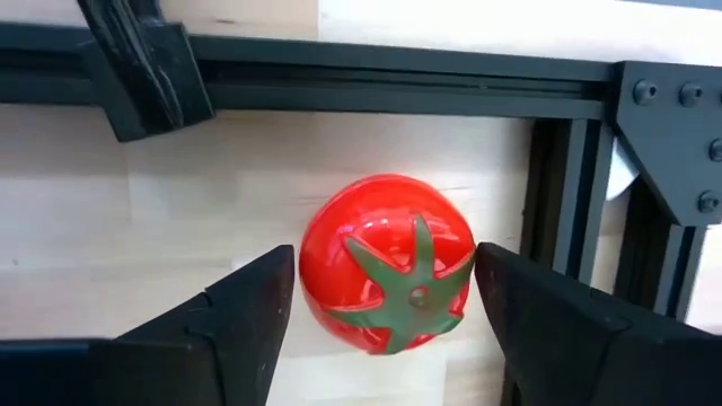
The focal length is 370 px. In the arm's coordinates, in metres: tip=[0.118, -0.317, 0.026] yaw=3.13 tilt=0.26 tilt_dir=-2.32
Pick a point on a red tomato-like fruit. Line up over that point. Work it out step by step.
Red tomato-like fruit: at (384, 271)
Where the gripper would land: (394, 264)
Offset right in the picture ≈ -0.005 m
Offset up in the picture ≈ 0.001 m
Picture right, in the arm's axes = (cos(yaw), sin(yaw)) = (cos(3.13), sin(3.13)) = (-1.000, 0.012)
Picture up, in the arm's axes = (-sin(yaw), cos(yaw)) = (-0.012, -1.000)
Move = offset right × picture right + offset up × picture up = -0.005 × (-1.000, 0.012) + 0.001 × (-0.012, -1.000) = (0.005, -0.001) m
Goal = tip + move = (0.118, -0.317) + (0.005, -0.001) = (0.123, -0.318) m
Length of the move = √(0.005² + (-0.001)²) = 0.005 m
Lined up before the move (within 0.02 m)? 0.005 < 0.02, so yes
